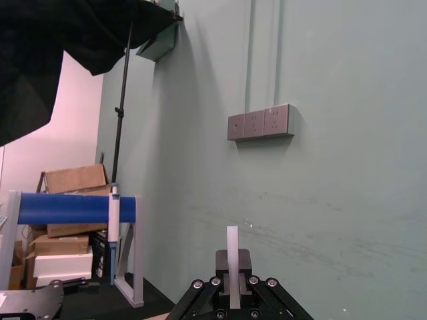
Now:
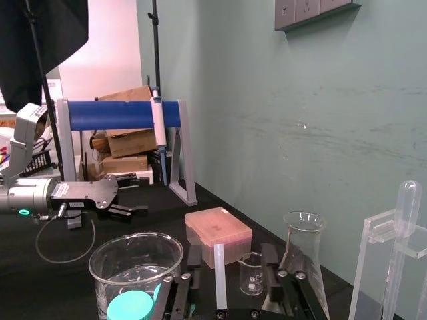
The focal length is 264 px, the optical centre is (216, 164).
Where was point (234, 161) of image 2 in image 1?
[183, 251]
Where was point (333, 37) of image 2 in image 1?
[274, 153]
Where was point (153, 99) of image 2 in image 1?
[112, 195]
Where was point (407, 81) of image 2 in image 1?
[331, 198]
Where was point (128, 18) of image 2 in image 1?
[91, 99]
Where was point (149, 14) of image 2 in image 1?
[115, 108]
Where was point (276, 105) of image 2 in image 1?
[226, 202]
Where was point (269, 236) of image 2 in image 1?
out of view
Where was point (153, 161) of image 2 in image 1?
[94, 242]
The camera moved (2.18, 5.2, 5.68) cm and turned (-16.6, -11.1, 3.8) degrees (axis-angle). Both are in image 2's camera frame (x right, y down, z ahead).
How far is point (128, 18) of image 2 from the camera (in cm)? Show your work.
Match in image 1: (91, 99)
Lens distortion: small
With the camera's turn undone = (91, 99) rotated by (16.6, 11.1, -3.8) degrees = (132, 25)
Shift in y = 25 - 18 = 7 px, too small to triangulate
Depth by eye ≈ 236.3 cm
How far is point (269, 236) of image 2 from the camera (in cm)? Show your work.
Match in image 1: out of view, so can't triangulate
Depth by eye ≈ 54.5 cm
